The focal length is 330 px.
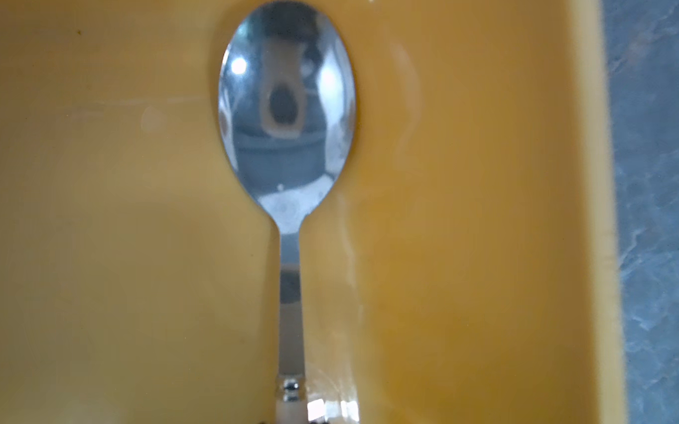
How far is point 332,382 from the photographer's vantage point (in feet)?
0.323

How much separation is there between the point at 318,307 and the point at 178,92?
69 mm

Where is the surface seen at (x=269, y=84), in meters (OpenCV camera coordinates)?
(-0.020, -0.032, 0.093)

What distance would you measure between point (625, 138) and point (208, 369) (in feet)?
0.611

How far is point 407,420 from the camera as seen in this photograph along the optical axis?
97 mm

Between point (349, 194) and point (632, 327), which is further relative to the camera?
point (632, 327)

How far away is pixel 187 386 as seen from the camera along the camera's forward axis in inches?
3.29

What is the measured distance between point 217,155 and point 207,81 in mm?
19

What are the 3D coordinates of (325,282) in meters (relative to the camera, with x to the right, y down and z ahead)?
(-0.005, 0.020, 0.100)

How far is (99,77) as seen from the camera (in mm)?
80

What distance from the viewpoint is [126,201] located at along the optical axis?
0.264ft

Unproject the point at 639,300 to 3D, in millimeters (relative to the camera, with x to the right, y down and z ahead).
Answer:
(130, 38, 164)

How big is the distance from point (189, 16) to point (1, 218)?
6.7 cm

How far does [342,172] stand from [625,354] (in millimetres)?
153

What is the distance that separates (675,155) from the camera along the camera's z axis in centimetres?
17.5

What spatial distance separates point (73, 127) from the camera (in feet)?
0.252

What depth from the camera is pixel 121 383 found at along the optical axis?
7.7 cm

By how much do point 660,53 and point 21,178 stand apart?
0.789 ft

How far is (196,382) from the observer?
85 mm

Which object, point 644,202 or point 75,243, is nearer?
point 75,243
